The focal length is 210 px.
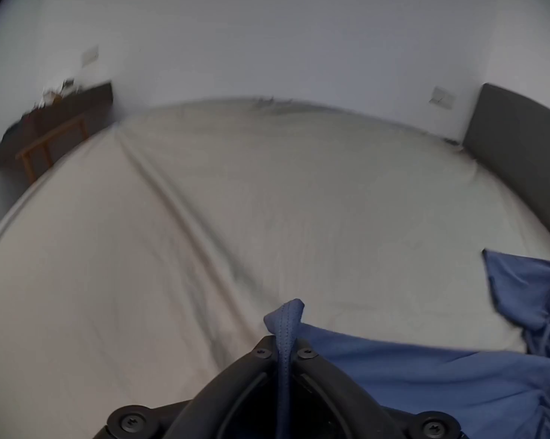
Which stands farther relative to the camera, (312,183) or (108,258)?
(312,183)

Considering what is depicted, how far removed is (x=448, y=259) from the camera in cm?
24.0

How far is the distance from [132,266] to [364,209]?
0.33 m

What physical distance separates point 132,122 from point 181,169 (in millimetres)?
703

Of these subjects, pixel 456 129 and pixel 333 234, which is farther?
pixel 456 129

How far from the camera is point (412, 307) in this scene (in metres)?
0.18

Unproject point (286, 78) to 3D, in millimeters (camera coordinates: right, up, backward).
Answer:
(50, 739, -958)

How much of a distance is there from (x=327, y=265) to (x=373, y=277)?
55 millimetres

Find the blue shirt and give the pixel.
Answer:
(415, 375)

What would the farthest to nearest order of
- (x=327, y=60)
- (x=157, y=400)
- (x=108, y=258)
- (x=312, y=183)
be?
(x=327, y=60) > (x=312, y=183) > (x=108, y=258) > (x=157, y=400)

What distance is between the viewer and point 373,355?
0.463ft

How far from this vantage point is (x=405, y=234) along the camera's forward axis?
0.904 feet

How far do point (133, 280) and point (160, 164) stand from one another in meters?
0.29

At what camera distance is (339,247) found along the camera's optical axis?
248mm

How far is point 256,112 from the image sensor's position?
0.79 meters

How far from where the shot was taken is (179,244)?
24.0 cm

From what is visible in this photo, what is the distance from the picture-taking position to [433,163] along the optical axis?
0.56m

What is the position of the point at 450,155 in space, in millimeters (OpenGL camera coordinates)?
(762, 311, -708)
